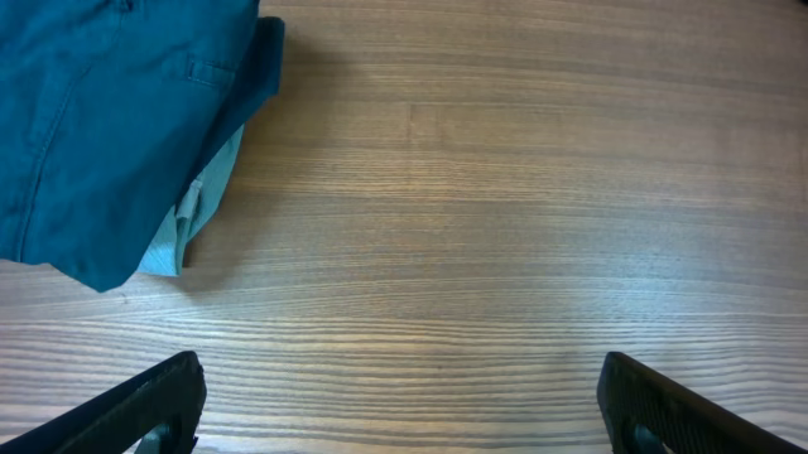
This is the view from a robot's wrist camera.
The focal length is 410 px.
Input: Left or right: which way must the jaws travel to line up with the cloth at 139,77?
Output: left
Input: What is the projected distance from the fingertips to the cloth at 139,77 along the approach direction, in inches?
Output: 7.3 in
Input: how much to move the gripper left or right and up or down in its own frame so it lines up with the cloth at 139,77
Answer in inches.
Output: 6.2 in left and 1.8 in up
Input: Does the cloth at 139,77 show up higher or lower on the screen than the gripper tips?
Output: higher
